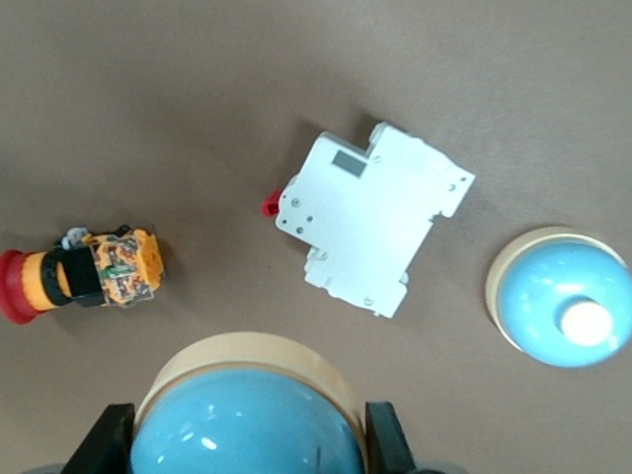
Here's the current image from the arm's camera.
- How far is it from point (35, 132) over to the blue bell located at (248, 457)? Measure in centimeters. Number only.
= 22.7
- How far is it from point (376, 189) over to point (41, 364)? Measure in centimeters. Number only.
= 21.5
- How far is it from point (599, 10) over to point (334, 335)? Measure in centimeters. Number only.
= 19.5
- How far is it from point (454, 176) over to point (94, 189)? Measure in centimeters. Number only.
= 17.7
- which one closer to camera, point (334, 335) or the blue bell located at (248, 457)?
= blue bell located at (248, 457)
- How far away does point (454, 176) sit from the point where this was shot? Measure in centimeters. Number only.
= 23.6
